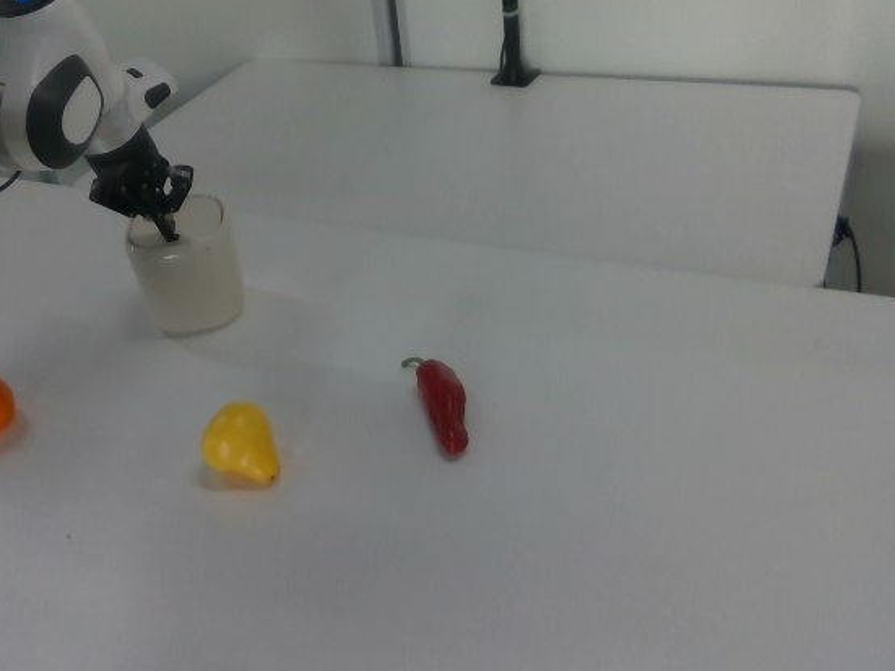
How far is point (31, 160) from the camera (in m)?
0.924
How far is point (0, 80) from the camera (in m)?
0.914
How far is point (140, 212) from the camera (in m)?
1.179
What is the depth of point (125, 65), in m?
1.080
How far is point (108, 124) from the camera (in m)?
1.027
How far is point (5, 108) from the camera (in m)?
0.904
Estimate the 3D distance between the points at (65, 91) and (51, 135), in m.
0.044
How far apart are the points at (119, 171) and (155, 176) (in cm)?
5.3
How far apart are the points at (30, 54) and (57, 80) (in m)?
0.034
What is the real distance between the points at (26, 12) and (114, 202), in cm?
29.4
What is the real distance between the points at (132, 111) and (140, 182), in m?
0.108
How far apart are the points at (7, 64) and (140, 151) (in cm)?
19.7
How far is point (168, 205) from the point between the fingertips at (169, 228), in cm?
5.3
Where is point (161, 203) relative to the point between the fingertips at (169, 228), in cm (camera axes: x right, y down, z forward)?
0.2, -2.6, -5.5
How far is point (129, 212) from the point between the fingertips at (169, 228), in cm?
6.2
